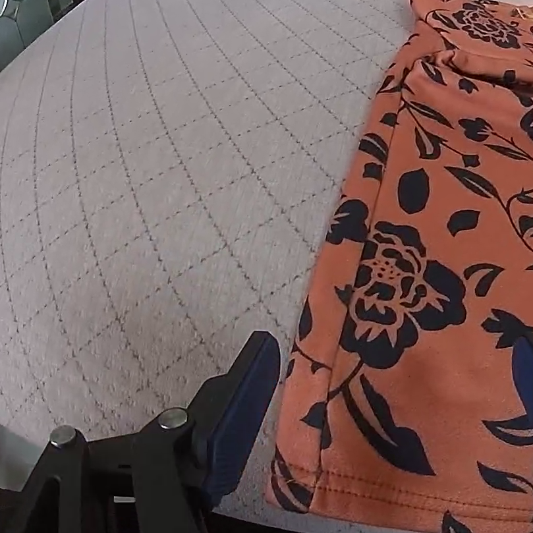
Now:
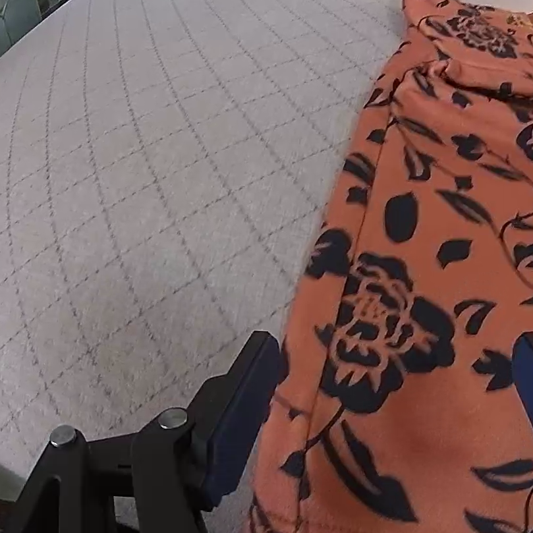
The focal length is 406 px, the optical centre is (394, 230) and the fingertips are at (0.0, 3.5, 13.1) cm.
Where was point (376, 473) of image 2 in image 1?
[393, 424]
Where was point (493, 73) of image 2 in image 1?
[498, 62]
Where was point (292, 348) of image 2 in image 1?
[313, 307]
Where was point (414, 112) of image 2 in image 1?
[423, 98]
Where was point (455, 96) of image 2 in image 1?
[462, 83]
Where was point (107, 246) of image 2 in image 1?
[136, 222]
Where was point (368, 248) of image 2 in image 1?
[384, 218]
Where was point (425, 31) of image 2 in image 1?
[432, 24]
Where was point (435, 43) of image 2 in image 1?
[442, 35]
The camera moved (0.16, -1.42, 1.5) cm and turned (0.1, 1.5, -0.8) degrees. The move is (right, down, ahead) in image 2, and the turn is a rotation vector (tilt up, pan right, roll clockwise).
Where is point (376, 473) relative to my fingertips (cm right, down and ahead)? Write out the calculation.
Match in image 1: (393, 424)
Lens distortion: too large to triangulate
Estimated depth ≈ 13.5 cm
Right of the camera ≈ -0.7 cm
Down from the camera ≈ 9.3 cm
From the fingertips = (right, down, depth) − fingertips = (-0.7, 9.3, 13.5) − (0.0, 3.5, 13.1) = (-0.7, 5.8, 0.4) cm
Is that point where the fingertips would close? no
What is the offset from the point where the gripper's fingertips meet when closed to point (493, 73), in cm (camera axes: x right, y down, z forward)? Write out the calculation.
Match in image 1: (498, 62)
Lens distortion: too large to triangulate
Estimated depth ≈ 28.7 cm
Right of the camera ≈ 7.6 cm
Down from the camera ≈ -12.1 cm
From the fingertips = (right, down, depth) − fingertips = (7.6, -12.1, 28.7) − (0.0, 3.5, 13.1) = (7.6, -15.6, 15.6) cm
Is that point where the fingertips would close? no
